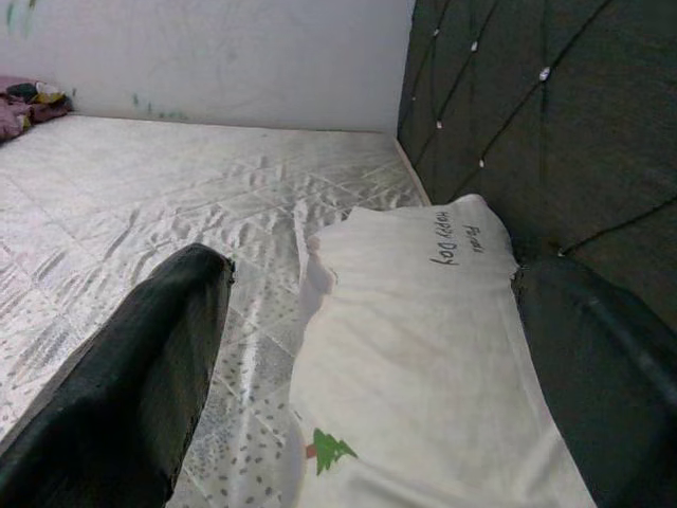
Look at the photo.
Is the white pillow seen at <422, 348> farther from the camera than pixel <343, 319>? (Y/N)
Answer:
N
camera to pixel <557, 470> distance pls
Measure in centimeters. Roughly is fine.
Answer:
31 centimeters from the camera.
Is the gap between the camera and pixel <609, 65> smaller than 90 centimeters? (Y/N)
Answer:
Y
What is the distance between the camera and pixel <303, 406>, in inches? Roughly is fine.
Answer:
It's about 17 inches away.
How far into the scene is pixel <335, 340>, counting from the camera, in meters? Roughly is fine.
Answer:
Around 0.45 meters.
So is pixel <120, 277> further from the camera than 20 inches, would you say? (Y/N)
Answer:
Y
